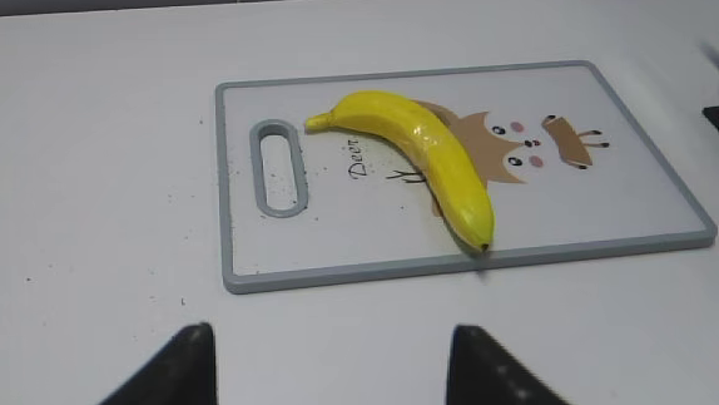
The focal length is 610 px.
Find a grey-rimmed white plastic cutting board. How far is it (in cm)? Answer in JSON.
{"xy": [566, 206], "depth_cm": 47.4}
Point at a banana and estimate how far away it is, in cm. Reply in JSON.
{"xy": [388, 115], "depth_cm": 49.8}
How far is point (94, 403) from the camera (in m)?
0.364
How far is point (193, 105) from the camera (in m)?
0.546
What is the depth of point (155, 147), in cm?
50.9
